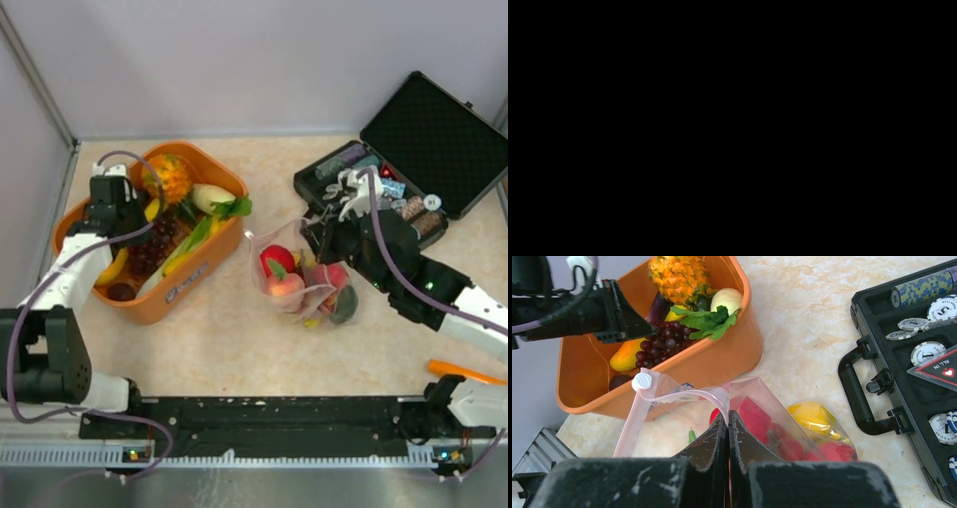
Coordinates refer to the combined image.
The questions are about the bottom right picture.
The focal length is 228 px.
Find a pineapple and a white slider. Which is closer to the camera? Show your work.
Pineapple: pixel (680, 277), depth ≈ 38.6 cm
White slider: pixel (641, 381), depth ≈ 18.7 cm
Comparison: 18.7 < 38.6
Closer: white slider
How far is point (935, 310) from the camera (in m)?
0.332
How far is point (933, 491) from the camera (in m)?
0.282
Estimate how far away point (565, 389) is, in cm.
40.5
